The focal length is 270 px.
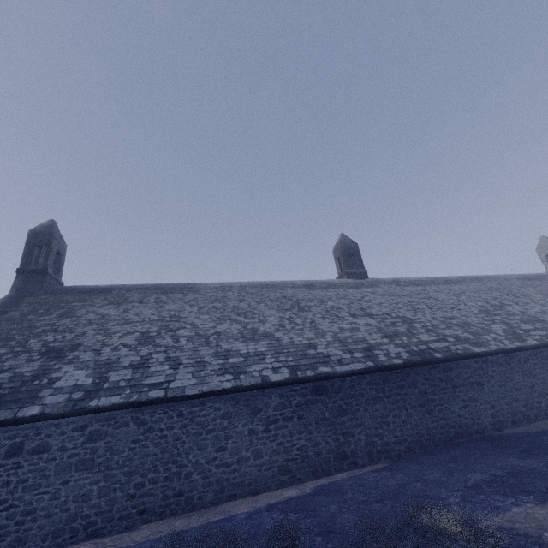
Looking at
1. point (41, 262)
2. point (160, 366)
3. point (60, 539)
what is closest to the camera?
point (60, 539)

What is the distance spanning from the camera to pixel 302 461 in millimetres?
8336

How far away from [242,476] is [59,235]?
50.9 feet

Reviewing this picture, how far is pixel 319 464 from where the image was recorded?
332 inches

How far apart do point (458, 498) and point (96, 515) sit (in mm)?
8378

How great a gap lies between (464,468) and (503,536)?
405 cm

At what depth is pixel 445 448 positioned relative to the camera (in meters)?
9.43

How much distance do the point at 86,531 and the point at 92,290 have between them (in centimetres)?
1062

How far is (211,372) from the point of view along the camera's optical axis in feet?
29.8

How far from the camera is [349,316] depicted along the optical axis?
13.9 meters

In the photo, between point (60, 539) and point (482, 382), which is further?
point (482, 382)

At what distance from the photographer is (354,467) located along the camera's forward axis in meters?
8.63

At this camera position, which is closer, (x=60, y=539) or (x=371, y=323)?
(x=60, y=539)

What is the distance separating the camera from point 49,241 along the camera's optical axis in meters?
14.5

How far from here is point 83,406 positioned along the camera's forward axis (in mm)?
7379

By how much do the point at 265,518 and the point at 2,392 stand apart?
7.82 metres

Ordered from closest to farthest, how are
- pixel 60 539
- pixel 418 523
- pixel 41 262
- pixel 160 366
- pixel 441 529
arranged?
pixel 441 529
pixel 418 523
pixel 60 539
pixel 160 366
pixel 41 262

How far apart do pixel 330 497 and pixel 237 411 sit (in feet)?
10.8

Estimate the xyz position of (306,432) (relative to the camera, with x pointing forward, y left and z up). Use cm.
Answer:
(869, -105, -504)

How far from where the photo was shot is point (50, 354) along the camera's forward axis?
30.5 ft

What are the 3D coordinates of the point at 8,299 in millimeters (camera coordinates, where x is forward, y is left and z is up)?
(12391, 11984, -1142)

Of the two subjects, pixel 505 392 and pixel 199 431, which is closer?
pixel 199 431

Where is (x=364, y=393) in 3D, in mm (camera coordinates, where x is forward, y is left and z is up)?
(9703, -3199, -4230)
